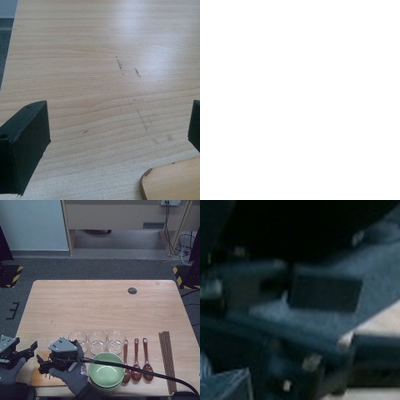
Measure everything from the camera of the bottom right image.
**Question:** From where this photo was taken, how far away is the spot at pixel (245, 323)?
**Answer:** Around 0.173 m.

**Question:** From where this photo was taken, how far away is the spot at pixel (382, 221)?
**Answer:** Around 1.862 m.

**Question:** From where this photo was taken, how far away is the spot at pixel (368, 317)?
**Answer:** Around 1.358 m.

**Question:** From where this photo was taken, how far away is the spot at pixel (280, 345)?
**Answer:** Around 0.162 m.

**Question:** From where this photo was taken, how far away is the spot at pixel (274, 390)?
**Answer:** Around 0.160 m.

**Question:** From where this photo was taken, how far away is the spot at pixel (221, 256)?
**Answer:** Around 0.236 m.

